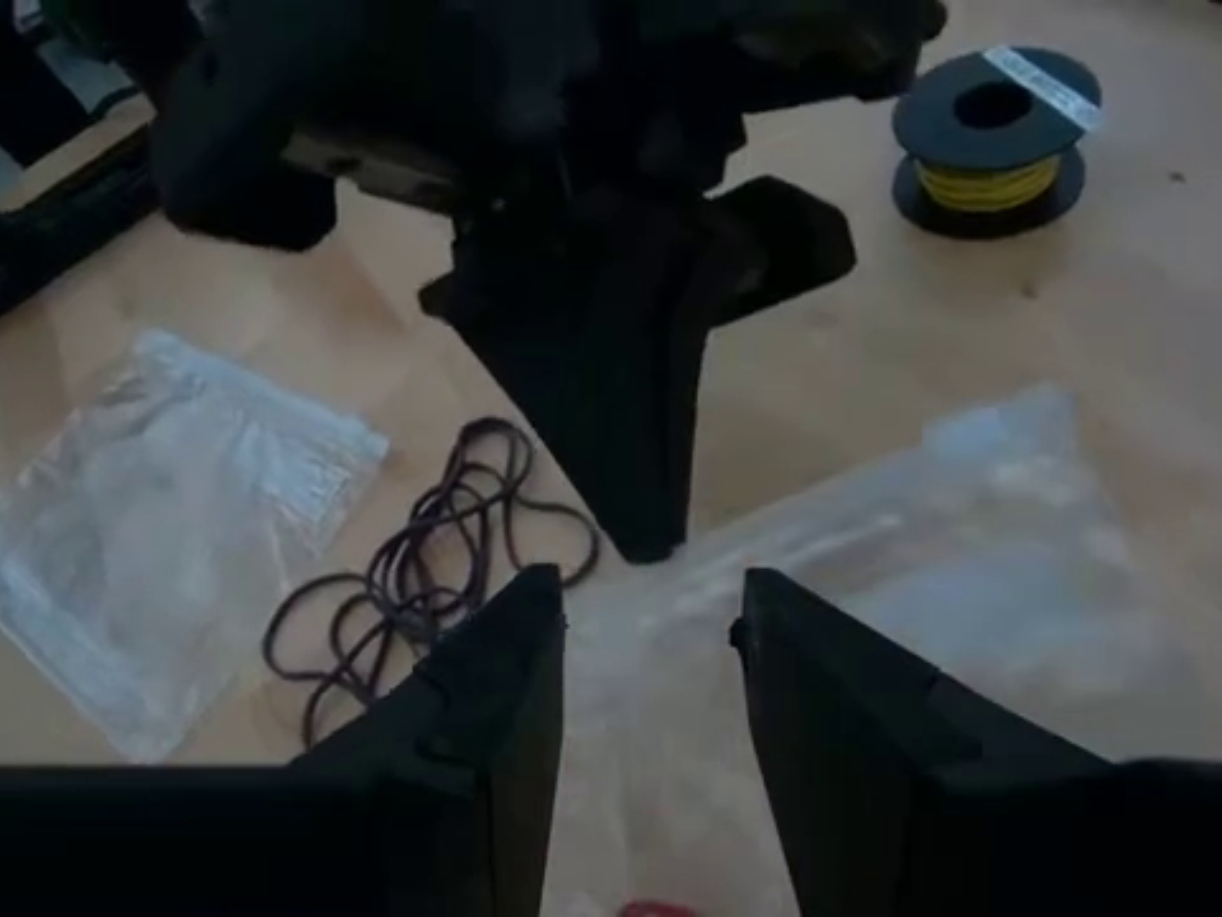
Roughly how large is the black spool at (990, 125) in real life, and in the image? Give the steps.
Real size ~ 6.6 cm
Endpoints: (990, 59), (990, 238)
Size in pixels = 238 - 59 = 179 px
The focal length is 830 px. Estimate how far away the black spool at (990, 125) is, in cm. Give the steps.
Depth = focal length * real size / size in pixels = 830 * 6.6 / 179 = 30.6 cm
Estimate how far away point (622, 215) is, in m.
0.166
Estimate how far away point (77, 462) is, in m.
0.410
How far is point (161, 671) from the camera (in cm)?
32.0
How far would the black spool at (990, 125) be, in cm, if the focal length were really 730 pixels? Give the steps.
Depth = focal length * real size / size in pixels = 730 * 6.6 / 179 = 26.9 cm
